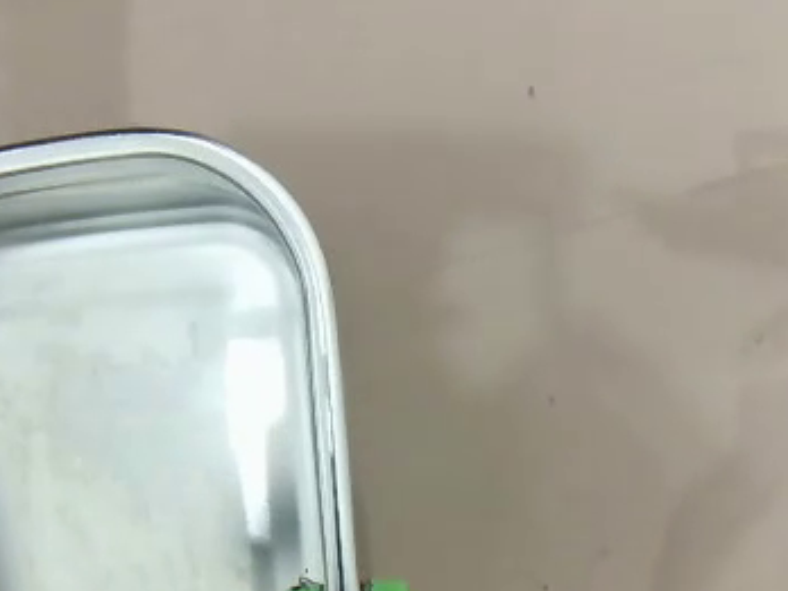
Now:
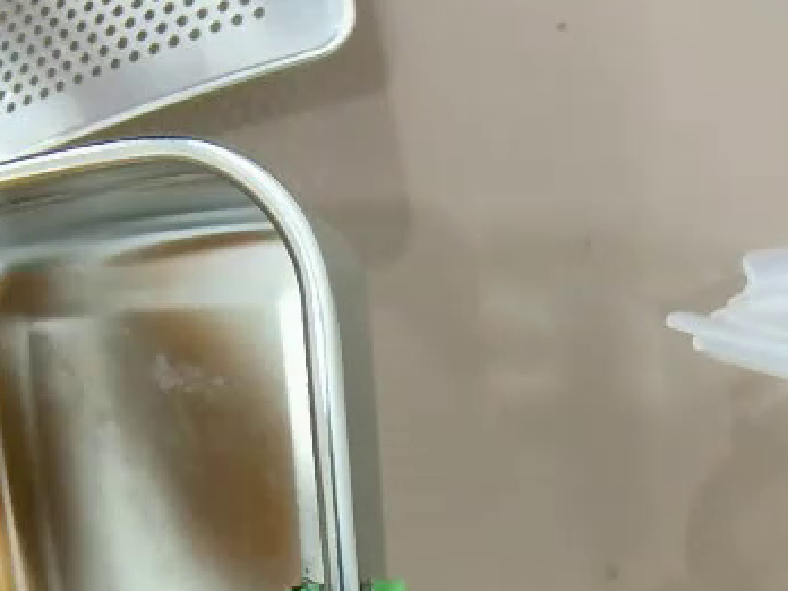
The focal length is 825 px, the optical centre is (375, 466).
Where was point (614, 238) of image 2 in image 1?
[574, 87]
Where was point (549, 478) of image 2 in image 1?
[445, 478]
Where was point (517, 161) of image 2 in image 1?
out of view
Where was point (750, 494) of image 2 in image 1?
[758, 508]
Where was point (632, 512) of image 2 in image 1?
[579, 534]
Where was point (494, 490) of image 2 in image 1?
[354, 495]
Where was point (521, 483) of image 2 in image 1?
[400, 485]
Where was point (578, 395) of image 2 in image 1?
[501, 341]
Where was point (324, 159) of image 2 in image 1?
out of view
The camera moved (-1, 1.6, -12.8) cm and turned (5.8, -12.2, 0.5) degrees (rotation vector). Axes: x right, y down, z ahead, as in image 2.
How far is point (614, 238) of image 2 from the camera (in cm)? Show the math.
Match in image 1: (574, 87)
Lens distortion: too large to triangulate
Depth by eye ~ 28.8 cm
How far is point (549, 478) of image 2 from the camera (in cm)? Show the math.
Match in image 1: (445, 478)
Lens distortion: small
Without the rotation = (445, 478) rotated by (-5.8, 12.2, -0.5) degrees = (630, 563)
Parallax in y = 563 - 478 = 85 px
Pixels from centre = 563 - 466 = 97 px
Depth = (focal length * move down - pixels from centre * move ahead) / parallax = (825 * 1.6 - 97 * (-12.8)) / 85 = (1320 - (-1241.6)) / 85 = 2561.6 / 85 = 30.1 cm
